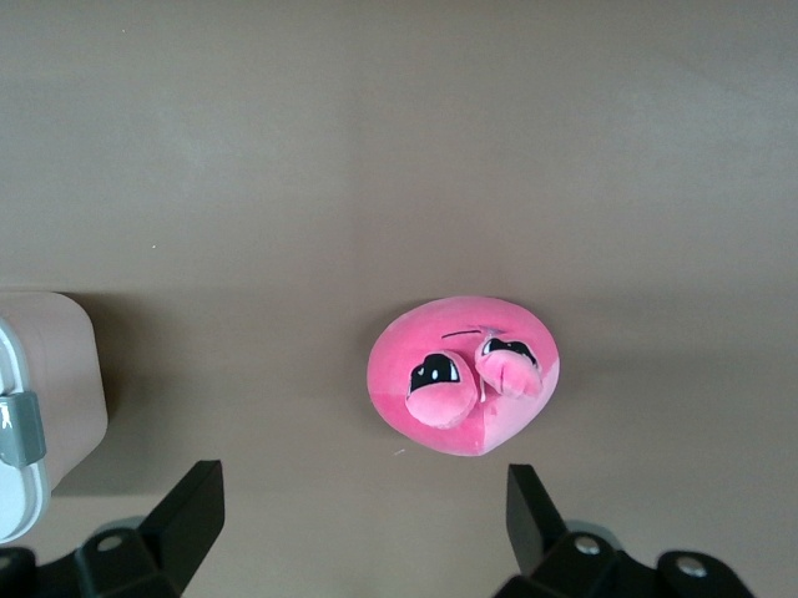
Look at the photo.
Give me the side offset to the toy near (464, 368), measured from the fingertips. (Unit: millimetres) Digits only. Count right as positive.
+61
From the tips of the fingers, how far forward along the approach axis is the grey clip near (23, 447)? (Unit: millimetres) Digits only.
246
What's the horizontal offset of the grey clip near (23, 447) from the tool tip in this view? (Unit: millimetres) Digits only. Count right as positive.
-317
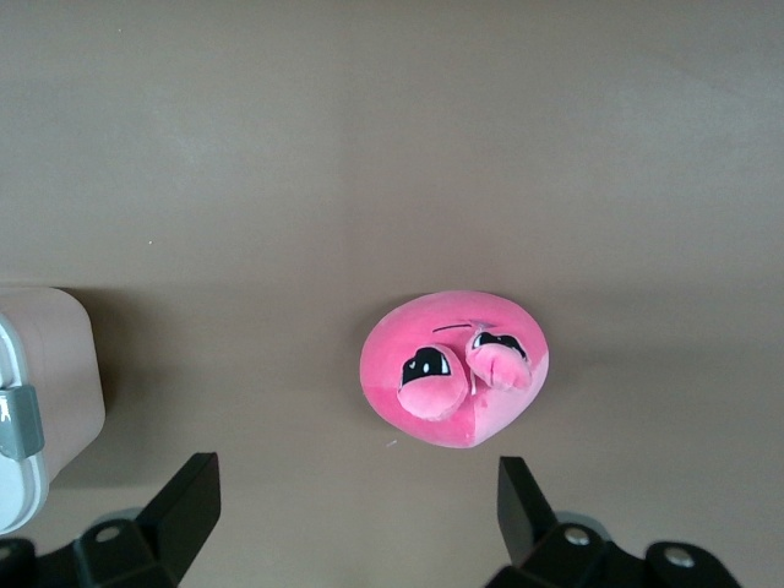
Give me the side offset to the toy near (453, 364), measured from the fingertips. (Unit: millimetres) Digits only. Positive means right.
+59
From the tips of the fingers, how far forward along the approach axis is the lid near (22, 466)? (Unit: millimetres) Digits only.
255
What's the horizontal offset of the grey clip near (20, 417) from the tool tip in this view? (Unit: millimetres) Digits only. Count right as positive.
-317
